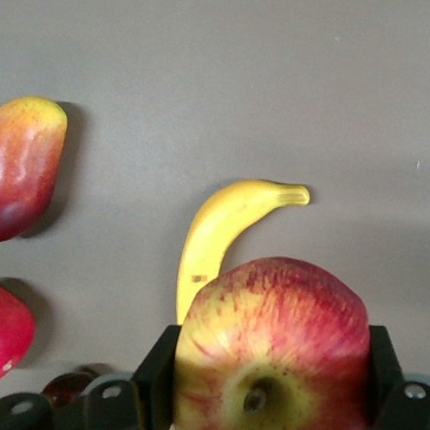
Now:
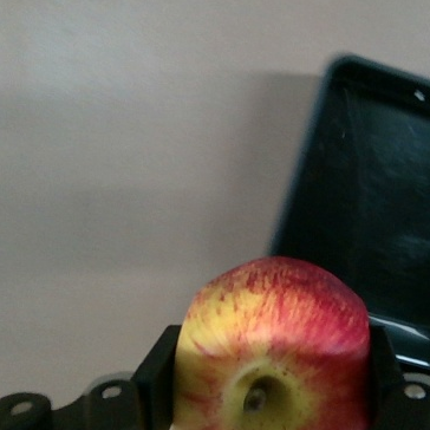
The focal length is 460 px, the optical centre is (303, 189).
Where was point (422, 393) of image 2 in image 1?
on the gripper
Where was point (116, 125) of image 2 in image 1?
hidden
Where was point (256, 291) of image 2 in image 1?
moved
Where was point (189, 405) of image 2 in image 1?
moved
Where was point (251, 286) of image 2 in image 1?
moved
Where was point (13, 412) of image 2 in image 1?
on the gripper
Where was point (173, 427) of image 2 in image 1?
on the gripper
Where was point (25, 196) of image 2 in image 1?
hidden
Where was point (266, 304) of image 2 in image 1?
moved
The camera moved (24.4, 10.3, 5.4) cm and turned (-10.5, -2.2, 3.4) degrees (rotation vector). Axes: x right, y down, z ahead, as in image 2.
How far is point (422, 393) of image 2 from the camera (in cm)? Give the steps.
In image 1: it moves with the camera, so can't triangulate
Depth by eye ≈ 11.2 cm
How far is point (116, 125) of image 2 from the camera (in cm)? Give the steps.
In image 1: hidden, so can't triangulate
Depth by eye ≈ 36.6 cm
